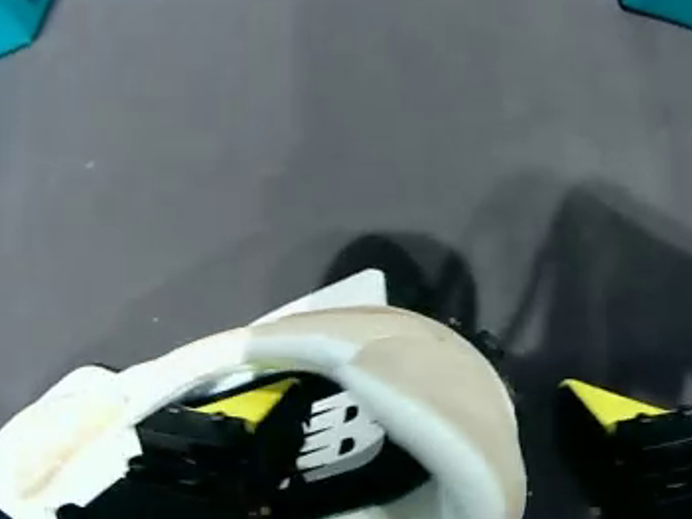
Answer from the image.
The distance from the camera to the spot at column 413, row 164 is 19 cm.
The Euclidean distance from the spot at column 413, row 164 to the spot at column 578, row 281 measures 10 cm.
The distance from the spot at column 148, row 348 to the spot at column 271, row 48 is 16 cm.
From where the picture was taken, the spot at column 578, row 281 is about 18 cm away.
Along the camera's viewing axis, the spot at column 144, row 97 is 19 cm out.
